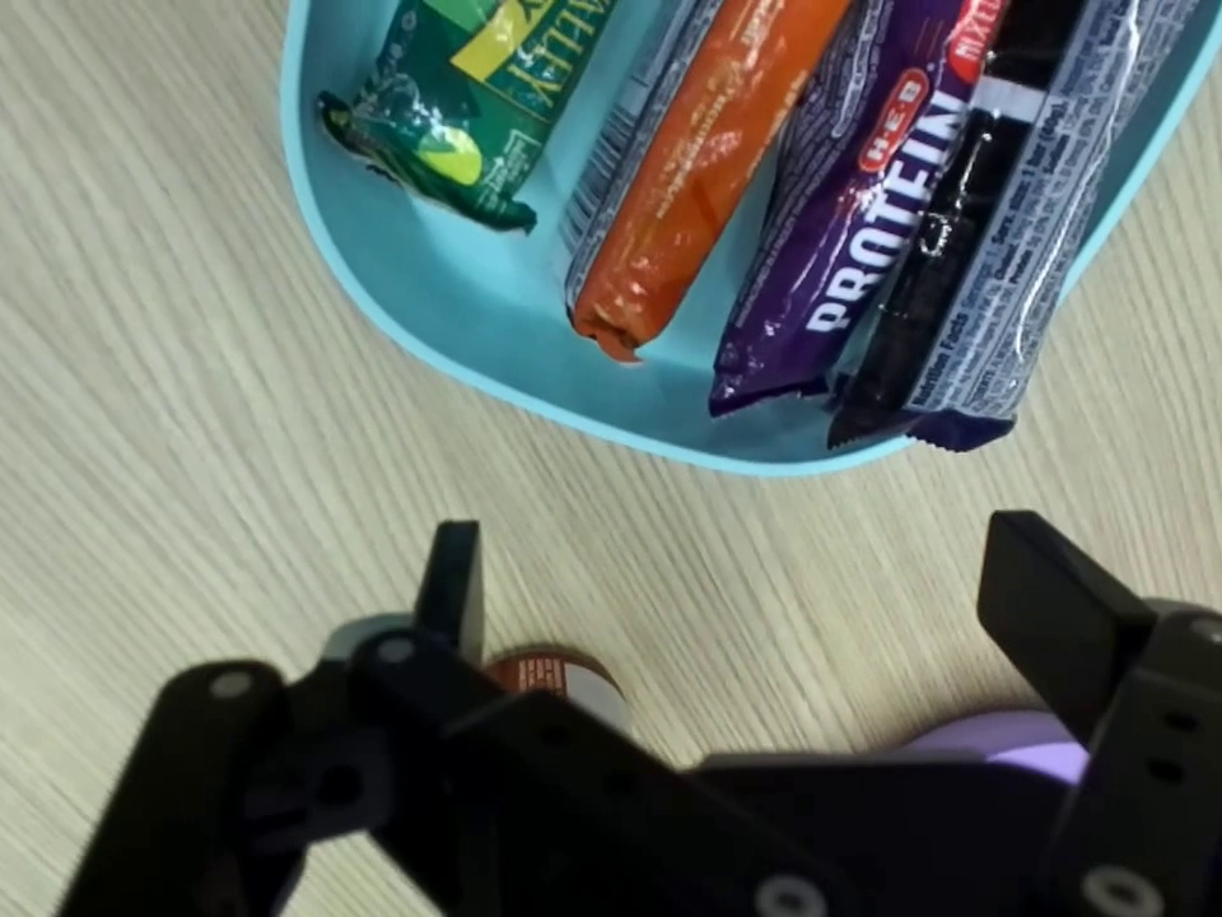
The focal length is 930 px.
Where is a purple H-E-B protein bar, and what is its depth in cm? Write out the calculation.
Location: (867, 217)
Edge pixels: (778, 172), (912, 230)
Apparent size = sqrt((912 - 778)^2 + (230 - 172)^2) = 146 px
Physical size: about 3.3 cm
Depth = focal length * physical size / apparent size = 930 * 3.3 / 146 = 21.0 cm
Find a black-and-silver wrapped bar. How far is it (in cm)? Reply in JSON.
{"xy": [1008, 228], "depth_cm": 19.6}
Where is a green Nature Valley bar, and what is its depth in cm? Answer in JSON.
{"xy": [485, 115], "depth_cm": 19.7}
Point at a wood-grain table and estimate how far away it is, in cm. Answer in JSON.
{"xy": [52, 383], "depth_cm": 25.0}
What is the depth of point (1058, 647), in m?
0.134
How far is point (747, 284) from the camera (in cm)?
21.6
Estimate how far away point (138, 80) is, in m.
0.218
